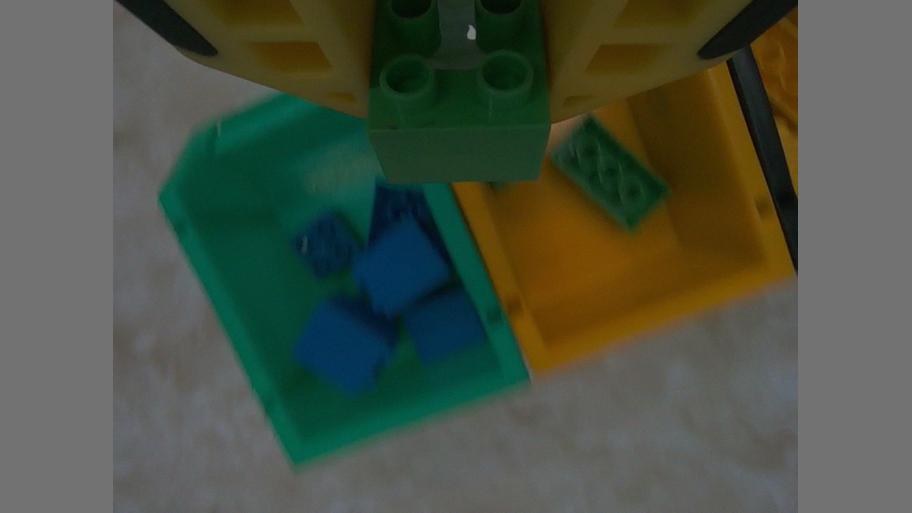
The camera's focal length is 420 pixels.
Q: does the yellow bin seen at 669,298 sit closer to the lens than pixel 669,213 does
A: Yes
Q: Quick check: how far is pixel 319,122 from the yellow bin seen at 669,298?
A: 195 mm
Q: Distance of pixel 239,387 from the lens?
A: 276 mm
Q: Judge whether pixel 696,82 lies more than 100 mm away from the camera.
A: Yes
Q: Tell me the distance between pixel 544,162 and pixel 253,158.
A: 167 mm
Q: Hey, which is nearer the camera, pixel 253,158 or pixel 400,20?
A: Pixel 400,20
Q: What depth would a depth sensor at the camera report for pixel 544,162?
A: 248 mm
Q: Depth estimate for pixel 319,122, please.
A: 226 mm
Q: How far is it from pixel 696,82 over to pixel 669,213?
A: 91 mm
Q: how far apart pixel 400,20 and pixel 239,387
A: 275 mm
